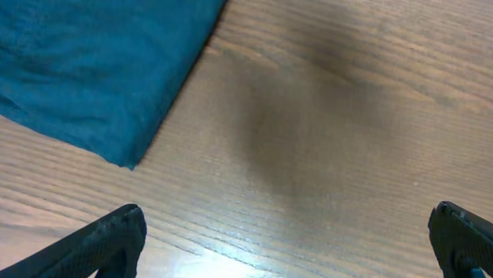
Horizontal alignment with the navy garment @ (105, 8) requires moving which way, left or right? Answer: left
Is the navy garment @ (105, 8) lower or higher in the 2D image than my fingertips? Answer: higher
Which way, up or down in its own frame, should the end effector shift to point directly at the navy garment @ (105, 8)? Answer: up
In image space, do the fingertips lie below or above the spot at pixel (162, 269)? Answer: above
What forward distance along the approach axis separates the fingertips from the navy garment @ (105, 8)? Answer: ~0.206 m
